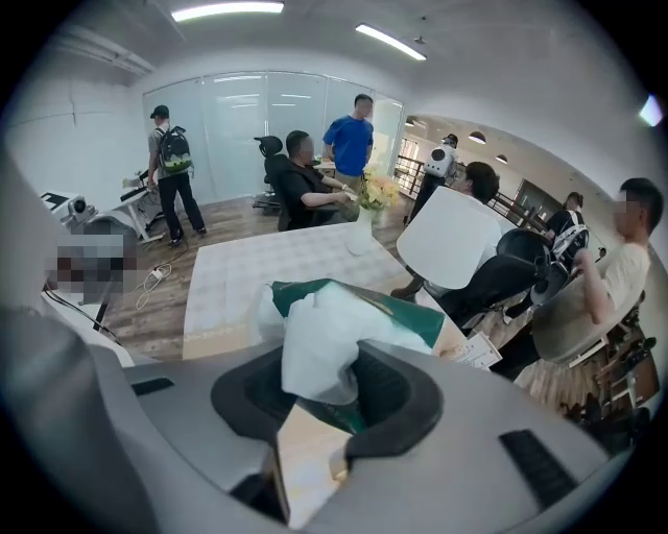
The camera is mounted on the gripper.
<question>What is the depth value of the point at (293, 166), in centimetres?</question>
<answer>The range from the camera to the point at (293, 166) is 108.6 cm.</answer>
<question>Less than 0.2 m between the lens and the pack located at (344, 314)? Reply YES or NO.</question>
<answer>YES</answer>
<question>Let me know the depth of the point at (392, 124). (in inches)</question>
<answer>Along the camera's viewing axis, the point at (392, 124) is 116.6 in out.</answer>
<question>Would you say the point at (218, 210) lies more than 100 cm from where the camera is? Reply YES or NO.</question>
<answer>YES</answer>
